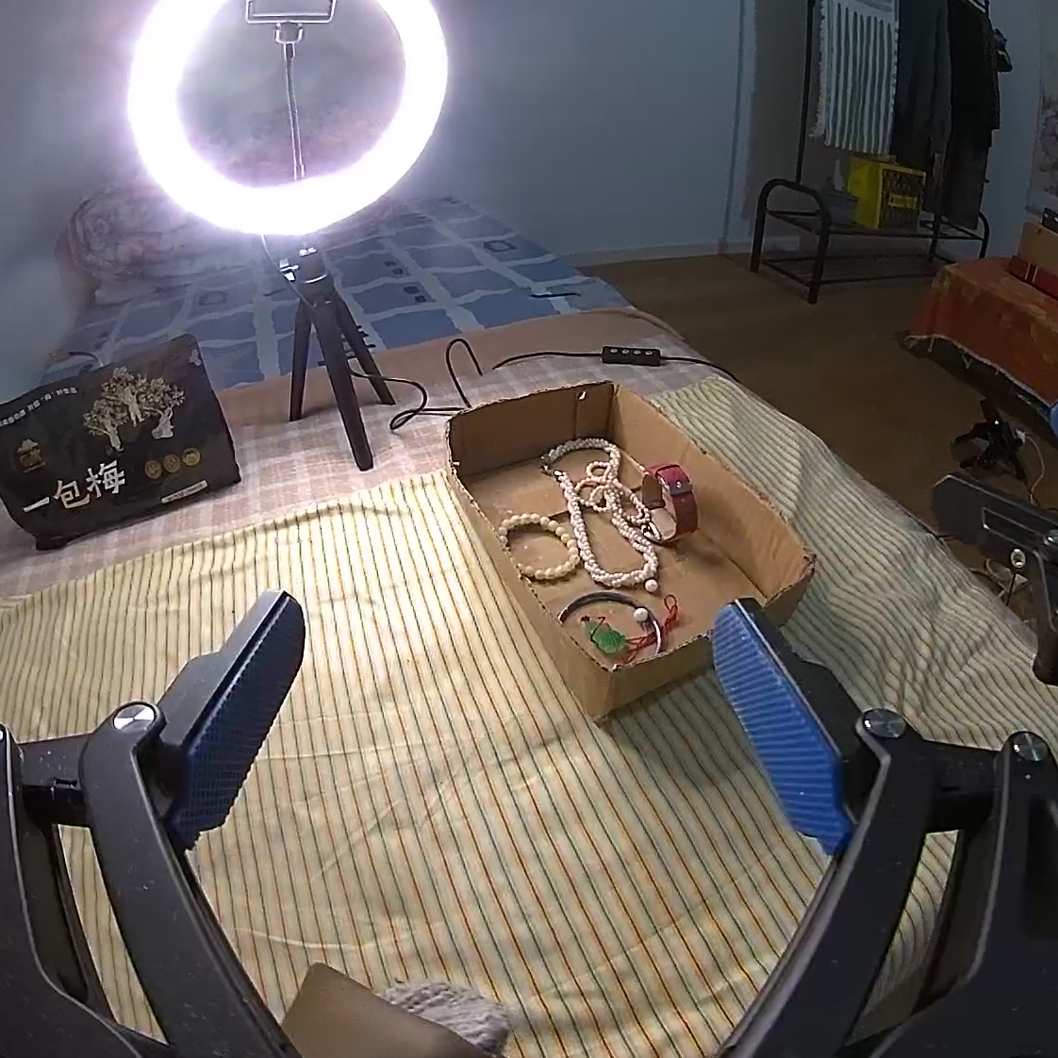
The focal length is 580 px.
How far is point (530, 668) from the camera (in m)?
0.349
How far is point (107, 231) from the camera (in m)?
0.942
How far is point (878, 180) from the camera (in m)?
1.709
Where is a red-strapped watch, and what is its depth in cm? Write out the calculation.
Pixel: (665, 485)
Edge pixels: (656, 466), (684, 536)
Size in pixels = √((684 - 656)² + (536 - 466)²) = 75 px
True size ≈ 5.5 cm
Distance = focal length × true size / size in pixels = 580 × 5.5 / 75 = 42.5 cm
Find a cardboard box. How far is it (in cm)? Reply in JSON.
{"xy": [743, 549], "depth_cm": 39.9}
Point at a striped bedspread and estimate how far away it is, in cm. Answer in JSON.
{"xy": [434, 817], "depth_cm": 26.9}
